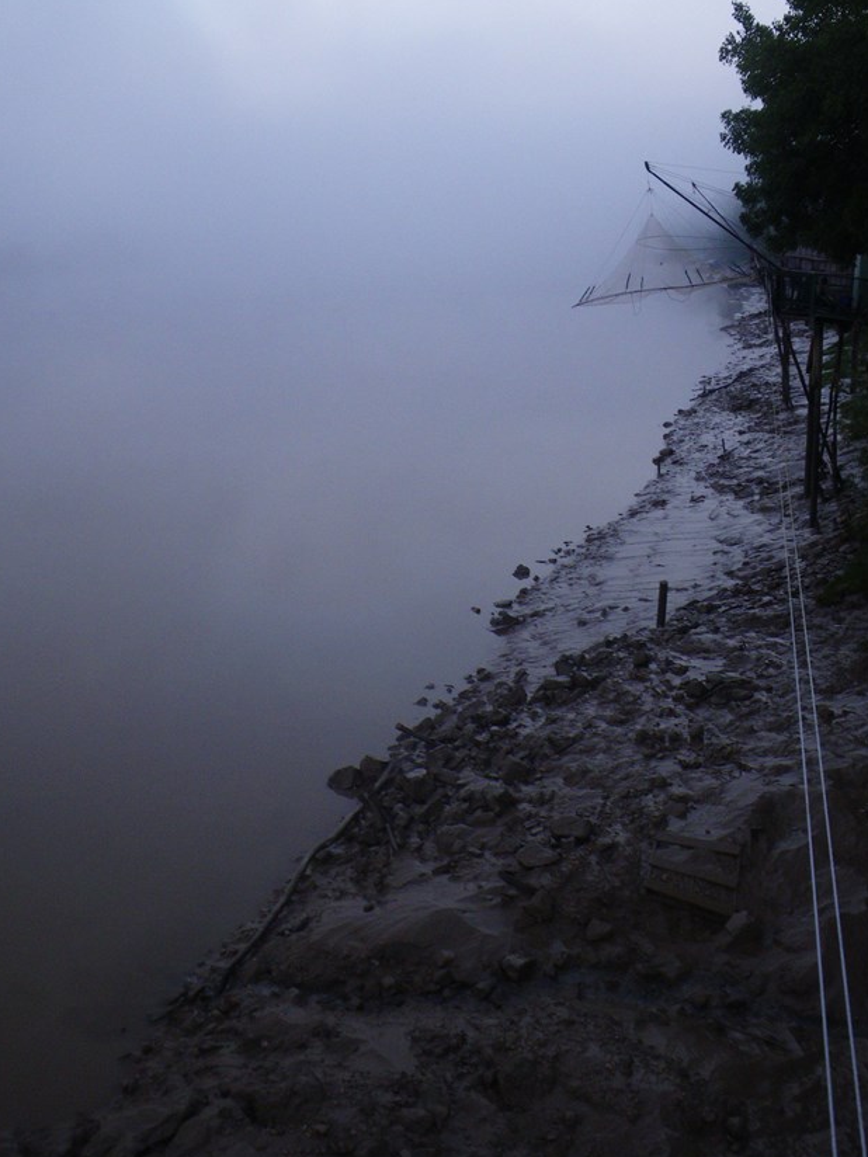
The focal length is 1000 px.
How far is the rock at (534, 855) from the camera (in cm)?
851.6
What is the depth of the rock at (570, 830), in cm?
885.2
